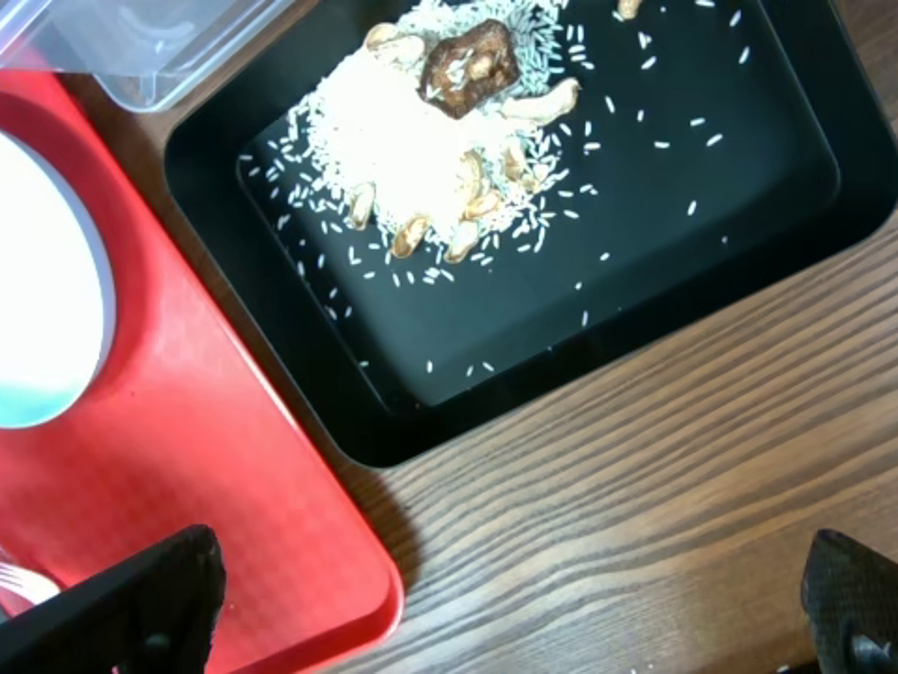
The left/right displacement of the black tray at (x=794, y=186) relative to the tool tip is 11.9 cm to the right.
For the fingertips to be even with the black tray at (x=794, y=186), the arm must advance 19.0 cm.
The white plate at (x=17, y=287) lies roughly 39.7 cm from the fingertips.
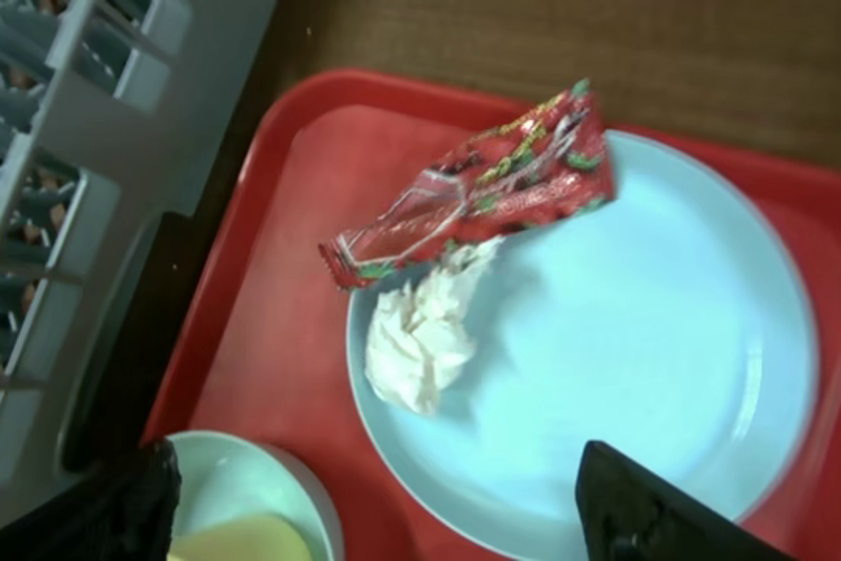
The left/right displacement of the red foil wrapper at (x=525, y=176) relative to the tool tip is 6.4 cm to the right.
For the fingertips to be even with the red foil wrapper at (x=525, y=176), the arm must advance 14.9 cm.
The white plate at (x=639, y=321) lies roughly 17.4 cm from the fingertips.
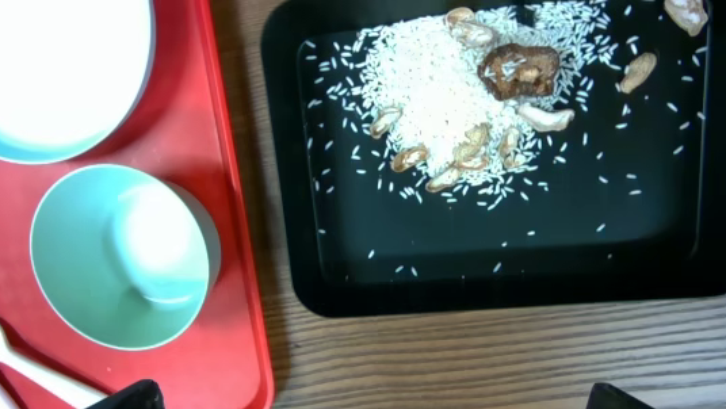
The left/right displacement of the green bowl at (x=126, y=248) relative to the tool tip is 18.2 cm to the left.
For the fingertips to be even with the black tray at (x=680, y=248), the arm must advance 18.3 cm.
